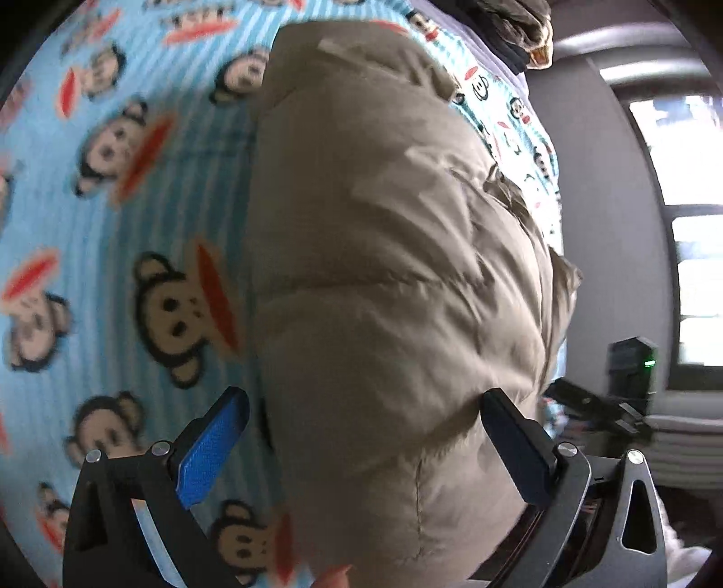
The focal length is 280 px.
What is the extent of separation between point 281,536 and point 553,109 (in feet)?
5.148

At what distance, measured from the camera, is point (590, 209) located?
71.7cm

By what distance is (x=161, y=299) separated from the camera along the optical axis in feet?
0.514

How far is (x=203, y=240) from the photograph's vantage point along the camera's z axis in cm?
17.4

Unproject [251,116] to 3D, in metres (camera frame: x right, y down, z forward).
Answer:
(-0.099, -0.168, 0.185)

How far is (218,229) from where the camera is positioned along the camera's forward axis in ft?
0.590

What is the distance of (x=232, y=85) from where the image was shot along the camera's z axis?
0.171 m

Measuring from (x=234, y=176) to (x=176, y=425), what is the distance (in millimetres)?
195

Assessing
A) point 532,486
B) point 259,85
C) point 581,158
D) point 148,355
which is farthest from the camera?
point 581,158

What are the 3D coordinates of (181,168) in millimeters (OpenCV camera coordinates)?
(-140, -106, 158)

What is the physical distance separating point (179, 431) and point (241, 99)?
0.279 meters

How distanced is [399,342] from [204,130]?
22.1 cm

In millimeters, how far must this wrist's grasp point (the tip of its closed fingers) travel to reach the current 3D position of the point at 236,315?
114

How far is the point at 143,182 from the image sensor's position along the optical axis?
0.141 metres

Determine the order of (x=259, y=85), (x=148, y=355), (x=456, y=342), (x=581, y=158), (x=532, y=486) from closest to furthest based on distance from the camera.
(x=532, y=486) → (x=456, y=342) → (x=148, y=355) → (x=259, y=85) → (x=581, y=158)

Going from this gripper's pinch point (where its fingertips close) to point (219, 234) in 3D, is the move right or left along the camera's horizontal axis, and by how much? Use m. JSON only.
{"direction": "left", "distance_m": 0.107}

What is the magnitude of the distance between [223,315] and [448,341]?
155 millimetres

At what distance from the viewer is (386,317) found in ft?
0.362

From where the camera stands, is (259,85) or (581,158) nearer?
(259,85)

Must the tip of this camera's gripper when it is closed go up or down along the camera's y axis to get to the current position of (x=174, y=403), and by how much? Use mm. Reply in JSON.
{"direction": "down", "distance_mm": 34}

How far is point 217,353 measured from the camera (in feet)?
0.591

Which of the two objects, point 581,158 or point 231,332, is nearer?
point 231,332

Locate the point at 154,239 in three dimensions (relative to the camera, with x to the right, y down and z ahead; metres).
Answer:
(-0.149, -0.049, 0.152)

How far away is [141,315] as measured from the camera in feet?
0.483

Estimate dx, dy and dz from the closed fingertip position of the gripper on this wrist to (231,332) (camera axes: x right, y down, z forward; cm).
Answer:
(-9.7, -1.7, 5.6)

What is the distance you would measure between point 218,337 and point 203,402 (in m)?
0.051

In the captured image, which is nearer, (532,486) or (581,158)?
(532,486)
